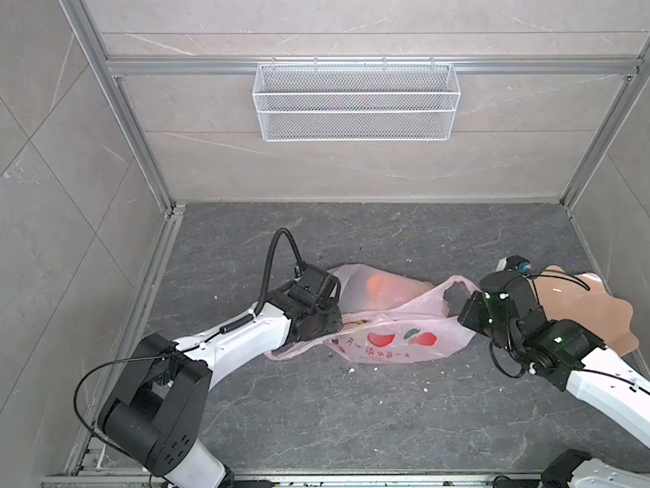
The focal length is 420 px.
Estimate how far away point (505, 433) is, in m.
0.83
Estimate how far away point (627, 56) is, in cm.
94.4
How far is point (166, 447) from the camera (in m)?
0.45
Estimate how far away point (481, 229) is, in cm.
117.6
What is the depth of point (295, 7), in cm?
85.1
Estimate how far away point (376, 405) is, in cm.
86.2
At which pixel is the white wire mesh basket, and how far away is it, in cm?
(294, 108), 95.5 cm
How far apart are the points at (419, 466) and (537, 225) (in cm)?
72.9
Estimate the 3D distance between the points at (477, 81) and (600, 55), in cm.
26.5
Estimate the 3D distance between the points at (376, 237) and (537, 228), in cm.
45.3
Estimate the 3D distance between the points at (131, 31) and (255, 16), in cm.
27.1
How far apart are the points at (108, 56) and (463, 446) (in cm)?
110.7
